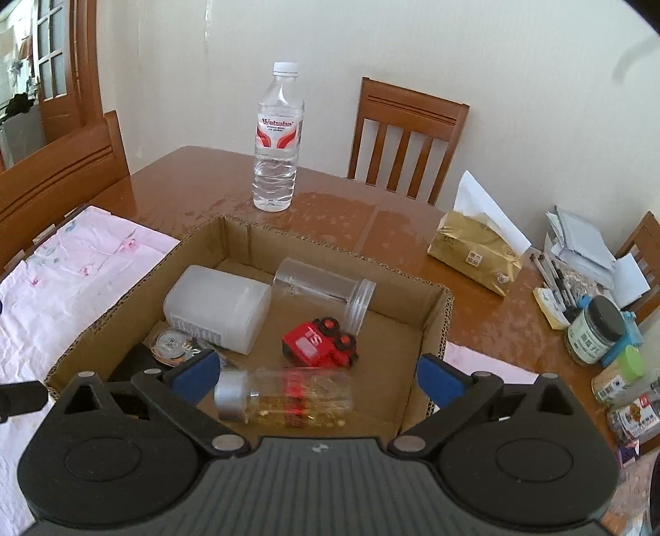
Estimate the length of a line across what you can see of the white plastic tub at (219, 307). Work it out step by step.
Actual span ≈ 6.5 cm
Edge pixels: (204, 341), (227, 272)
Span in the image = sqrt((227 - 204)^2 + (341 - 272)^2) = 73 px
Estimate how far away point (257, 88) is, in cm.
108.3
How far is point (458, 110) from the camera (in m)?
0.850
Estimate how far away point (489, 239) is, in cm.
36.5
